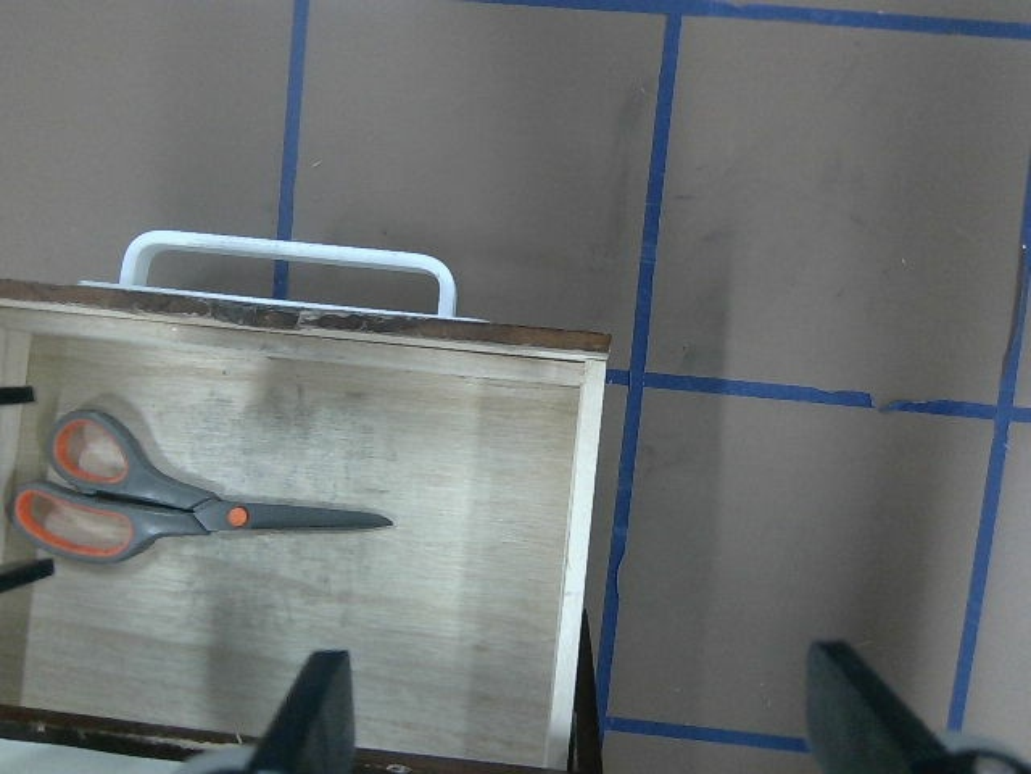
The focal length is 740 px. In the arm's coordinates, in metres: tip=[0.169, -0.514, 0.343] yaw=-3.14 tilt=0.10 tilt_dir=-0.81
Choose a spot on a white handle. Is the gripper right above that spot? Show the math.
White handle: at (152, 242)
Going straight down, the gripper lands at: (574, 500)
Error right in the picture ≈ -0.210 m
Error up in the picture ≈ 0.129 m
Picture right, in the arm's axes = (cos(yaw), sin(yaw)) = (cos(-3.14), sin(-3.14)) = (-1.000, -0.002)
Picture up, in the arm's axes = (-sin(yaw), cos(yaw)) = (0.002, -1.000)
Move = error right × picture right + error up × picture up = -0.210 × (-1.000, -0.002) + 0.129 × (0.002, -1.000) = (0.210, -0.129) m
Goal = tip + move = (0.169, -0.514) + (0.210, -0.129) = (0.379, -0.643) m
Distance to move = √(0.210² + (-0.129)²) = 0.246 m
Lined up (within 0.02 m)? 0.246 ≥ 0.02, so no
